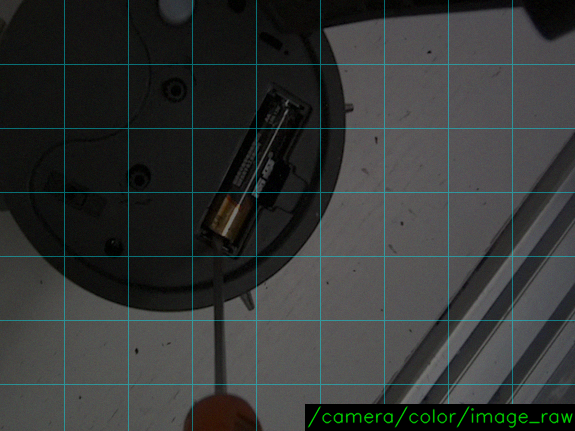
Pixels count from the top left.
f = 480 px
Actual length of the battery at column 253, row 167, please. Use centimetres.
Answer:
5.1
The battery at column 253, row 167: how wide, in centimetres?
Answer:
1.8
